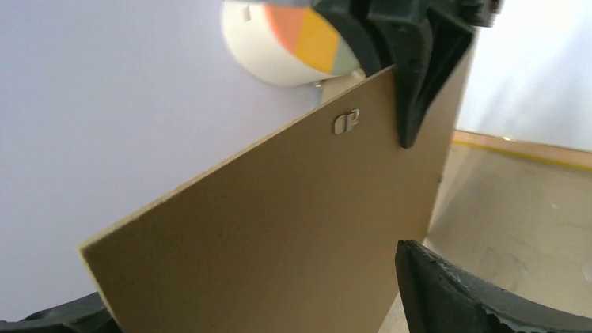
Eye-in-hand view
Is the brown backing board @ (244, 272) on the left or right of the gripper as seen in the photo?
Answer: left
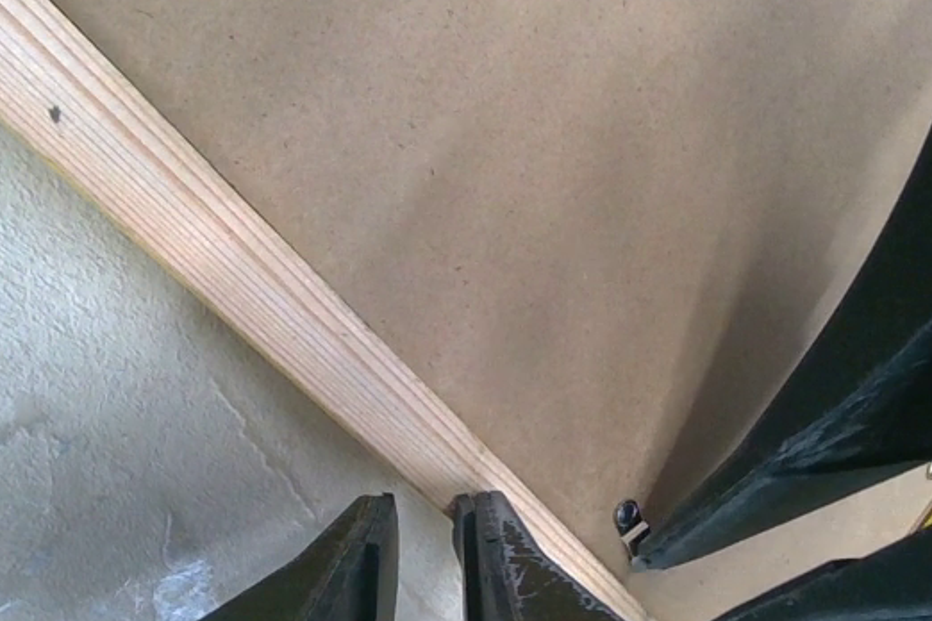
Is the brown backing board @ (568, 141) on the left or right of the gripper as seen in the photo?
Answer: right
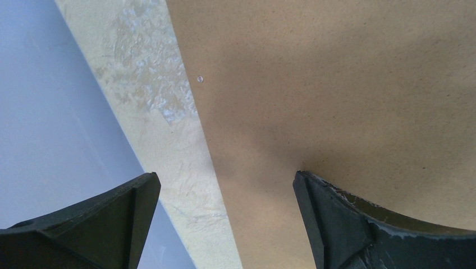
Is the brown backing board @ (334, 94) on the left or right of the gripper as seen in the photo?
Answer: right
